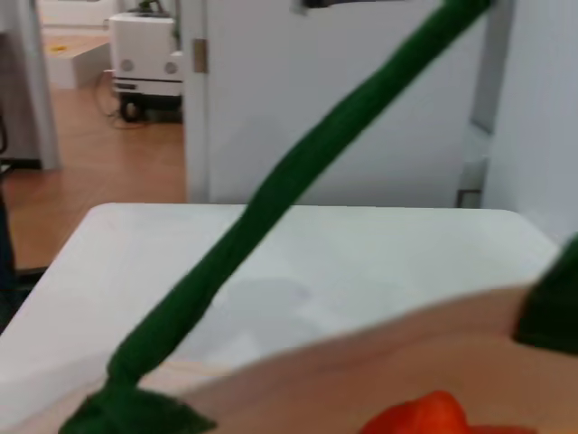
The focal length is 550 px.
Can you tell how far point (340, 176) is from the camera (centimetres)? 74.1cm.
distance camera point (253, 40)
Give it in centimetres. 66.8cm.
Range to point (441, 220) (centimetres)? 69.6cm.
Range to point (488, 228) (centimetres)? 67.8cm.
